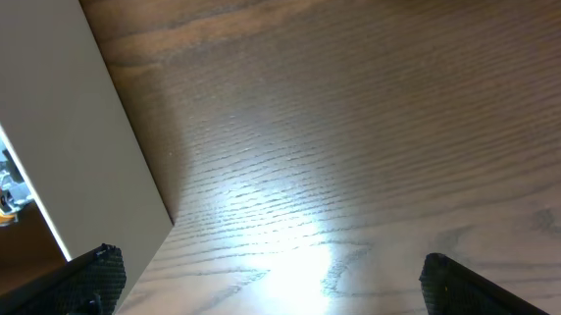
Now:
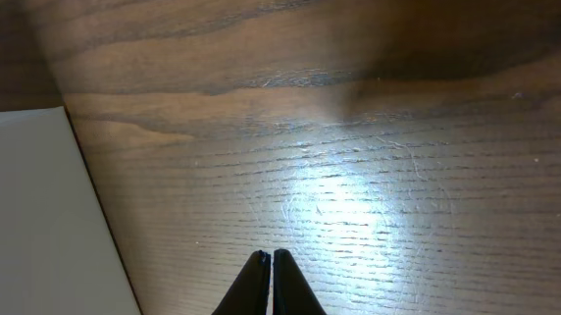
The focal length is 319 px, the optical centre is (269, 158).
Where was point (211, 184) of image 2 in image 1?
[177, 98]
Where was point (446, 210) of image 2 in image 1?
[326, 72]
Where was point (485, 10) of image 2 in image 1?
out of view
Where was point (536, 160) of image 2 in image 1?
[360, 30]
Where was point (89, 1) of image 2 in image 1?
out of view
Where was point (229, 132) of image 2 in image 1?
[188, 53]
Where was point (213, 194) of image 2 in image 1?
[180, 106]
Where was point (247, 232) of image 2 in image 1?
[209, 129]
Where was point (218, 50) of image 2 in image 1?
out of view
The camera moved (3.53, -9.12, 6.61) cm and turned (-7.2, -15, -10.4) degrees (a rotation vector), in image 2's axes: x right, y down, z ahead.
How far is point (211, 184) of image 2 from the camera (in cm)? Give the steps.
Match in image 1: (177, 98)
Lens distortion: small
Corrected for the turn = (177, 98) rotated by (7.2, 15, 10.4) degrees = (277, 50)
Shift in y = 50 - 184 = -134 px
Pixels from centre = 50 - 158 = -108 px
Depth = (focal length * move down - pixels from centre * move ahead) / shift = (319 * (-9.12) - (-108) * 6.61) / (-134) = (-2909.28 - (-713.88)) / (-134) = -2195.4 / (-134) = 16.4 cm
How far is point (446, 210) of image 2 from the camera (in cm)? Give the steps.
Match in image 1: (326, 72)
Lens distortion: small
Corrected for the turn = (326, 72) rotated by (7.2, 15, 10.4) degrees = (445, 38)
Shift in y = 38 - 210 = -172 px
Pixels from centre = 38 - 158 = -120 px
Depth = (focal length * move down - pixels from centre * move ahead) / shift = (319 * (-9.12) - (-120) * 6.61) / (-172) = (-2909.28 - (-793.2)) / (-172) = -2116.08 / (-172) = 12.3 cm
